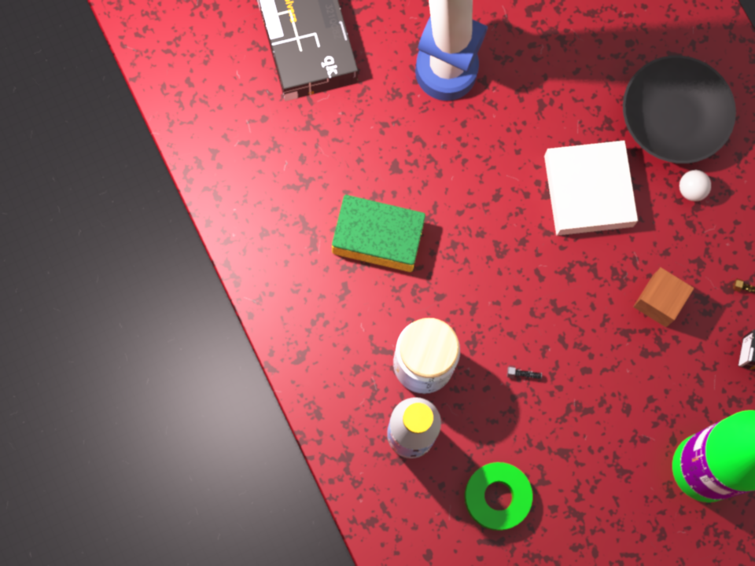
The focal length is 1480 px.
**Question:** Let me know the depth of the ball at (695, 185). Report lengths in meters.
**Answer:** 1.66 meters

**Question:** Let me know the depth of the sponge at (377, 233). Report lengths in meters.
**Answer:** 1.64 meters

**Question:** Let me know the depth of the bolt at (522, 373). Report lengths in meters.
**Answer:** 1.64 meters

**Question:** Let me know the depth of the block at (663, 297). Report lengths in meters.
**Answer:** 1.63 meters

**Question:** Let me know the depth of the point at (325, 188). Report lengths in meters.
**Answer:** 1.69 meters

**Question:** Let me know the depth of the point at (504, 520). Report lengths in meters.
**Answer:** 1.59 meters

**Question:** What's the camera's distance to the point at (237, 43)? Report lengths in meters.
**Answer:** 1.72 meters

